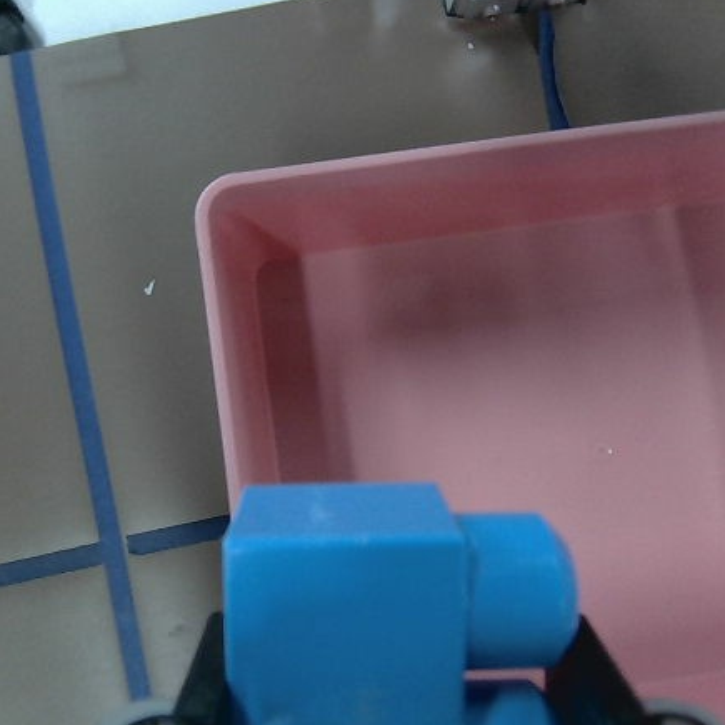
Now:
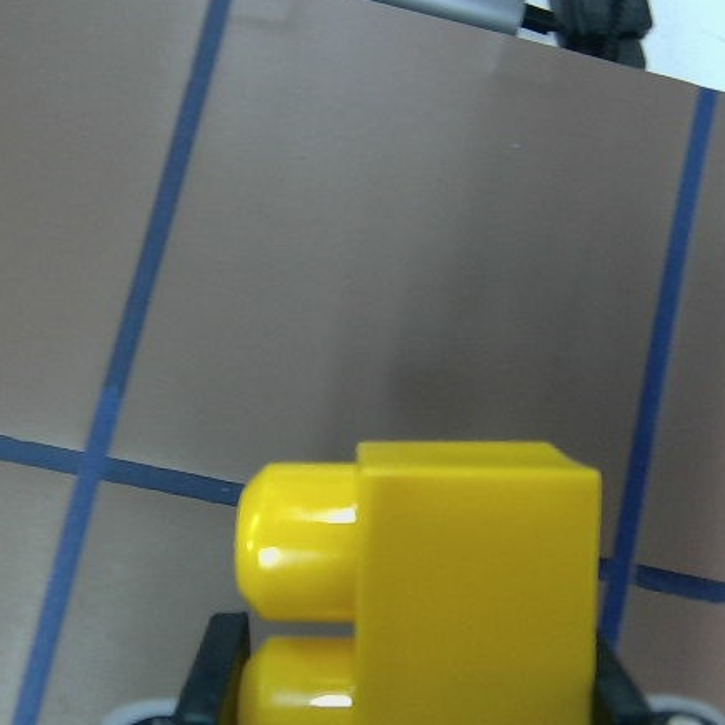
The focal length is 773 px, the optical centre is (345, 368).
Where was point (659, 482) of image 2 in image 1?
[123, 451]
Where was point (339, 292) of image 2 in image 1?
out of view
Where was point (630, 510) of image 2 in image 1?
[105, 489]
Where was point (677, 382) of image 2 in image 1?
[106, 351]
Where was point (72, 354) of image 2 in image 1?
out of view
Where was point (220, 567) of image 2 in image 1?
out of view
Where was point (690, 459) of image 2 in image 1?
[145, 417]
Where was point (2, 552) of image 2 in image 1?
out of view
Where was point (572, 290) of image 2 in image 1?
out of view
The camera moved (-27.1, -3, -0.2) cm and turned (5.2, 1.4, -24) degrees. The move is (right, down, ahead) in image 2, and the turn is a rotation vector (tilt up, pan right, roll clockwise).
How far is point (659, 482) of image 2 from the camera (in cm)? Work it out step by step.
Match in image 1: (123, 451)
Lens distortion: small
Without the rotation = (123, 451) rotated by (-5.2, -1.4, 24) degrees = (72, 418)
Parallax in x = 72 - 659 = -587 px
Pixels from centre = 72 - 345 = -273 px
Depth = (focal length × move right - pixels from centre × move ahead) / parallax = (773 × (-27.1) - (-273) × (-0.2)) / (-587) = (-20948.3 - 54.6) / (-587) = -21002.9 / (-587) = 35.8 cm
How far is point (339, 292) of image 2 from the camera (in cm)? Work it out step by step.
Match in image 1: out of view, so can't triangulate
Depth ≈ 35.5 cm
